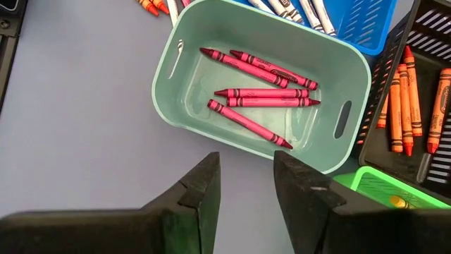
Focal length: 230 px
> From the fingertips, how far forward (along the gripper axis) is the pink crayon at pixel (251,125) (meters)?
Approximately 0.108 meters.
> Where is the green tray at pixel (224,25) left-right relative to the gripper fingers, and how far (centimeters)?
1.2 centimeters to the left.
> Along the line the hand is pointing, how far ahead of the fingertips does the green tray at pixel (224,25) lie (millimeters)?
Approximately 122 millimeters.
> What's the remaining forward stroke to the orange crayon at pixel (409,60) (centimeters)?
Approximately 14.1 centimeters.
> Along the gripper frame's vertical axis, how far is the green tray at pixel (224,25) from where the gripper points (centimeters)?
6.8 centimeters up.
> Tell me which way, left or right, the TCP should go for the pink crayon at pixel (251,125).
Right.
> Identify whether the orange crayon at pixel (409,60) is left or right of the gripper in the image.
Right.
